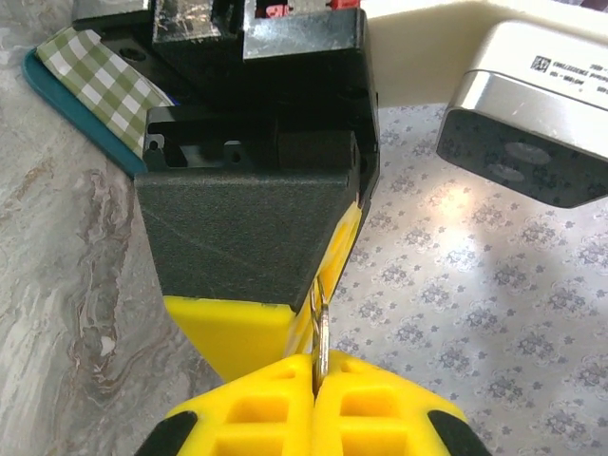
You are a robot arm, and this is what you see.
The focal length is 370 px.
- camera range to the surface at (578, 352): 57.1 centimeters
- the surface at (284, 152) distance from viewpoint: 9.6 centimeters
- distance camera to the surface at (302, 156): 9.4 centimeters
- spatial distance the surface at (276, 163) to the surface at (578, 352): 67.6 centimeters
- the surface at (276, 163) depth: 9.6 centimeters
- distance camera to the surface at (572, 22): 7.5 centimeters
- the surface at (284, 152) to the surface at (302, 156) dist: 0.5 centimeters
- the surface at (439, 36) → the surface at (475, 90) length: 2.0 centimeters
